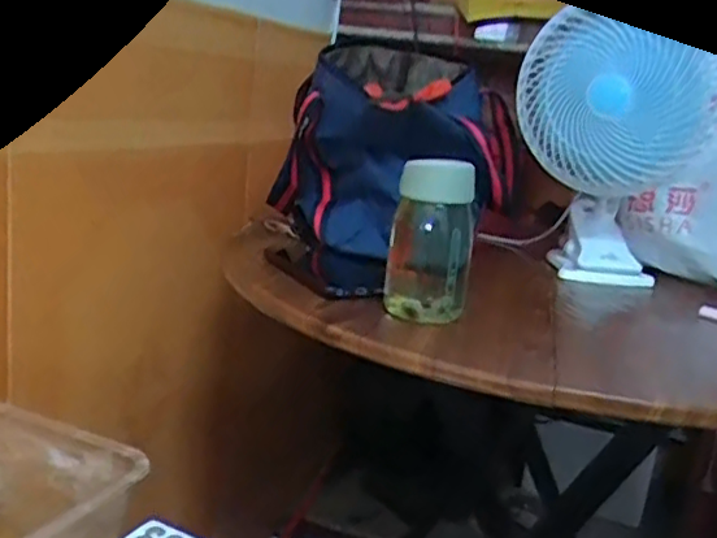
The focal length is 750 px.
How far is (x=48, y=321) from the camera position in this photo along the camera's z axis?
84.4 cm

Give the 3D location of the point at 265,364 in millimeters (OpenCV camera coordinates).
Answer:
(-159, 163, 1276)

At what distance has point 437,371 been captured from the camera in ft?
1.855

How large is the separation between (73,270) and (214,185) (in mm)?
289

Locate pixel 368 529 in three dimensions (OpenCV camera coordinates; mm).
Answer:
(19, 501, 1435)

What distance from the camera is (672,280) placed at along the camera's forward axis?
85.6cm

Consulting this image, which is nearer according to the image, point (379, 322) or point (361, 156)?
point (379, 322)

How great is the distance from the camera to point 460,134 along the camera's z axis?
752 mm

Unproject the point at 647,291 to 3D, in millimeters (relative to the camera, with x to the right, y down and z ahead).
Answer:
(316, 25, 816)

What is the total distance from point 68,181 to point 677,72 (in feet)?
1.983

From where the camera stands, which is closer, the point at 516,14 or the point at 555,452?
the point at 516,14

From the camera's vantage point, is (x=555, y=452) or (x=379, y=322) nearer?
(x=379, y=322)

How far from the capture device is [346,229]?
0.835 m

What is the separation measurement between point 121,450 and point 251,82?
65.1 cm

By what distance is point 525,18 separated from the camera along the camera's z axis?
92.2cm

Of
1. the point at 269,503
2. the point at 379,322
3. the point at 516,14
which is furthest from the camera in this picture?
the point at 269,503

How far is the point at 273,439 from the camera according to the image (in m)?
1.362

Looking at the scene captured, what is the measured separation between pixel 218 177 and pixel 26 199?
323mm

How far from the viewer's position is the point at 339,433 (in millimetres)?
1365

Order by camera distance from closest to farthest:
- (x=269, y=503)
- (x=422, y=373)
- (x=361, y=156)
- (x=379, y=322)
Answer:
(x=422, y=373) < (x=379, y=322) < (x=361, y=156) < (x=269, y=503)

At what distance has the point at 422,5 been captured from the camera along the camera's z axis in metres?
1.118

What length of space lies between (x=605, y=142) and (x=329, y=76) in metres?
0.277

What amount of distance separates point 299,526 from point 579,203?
0.911m
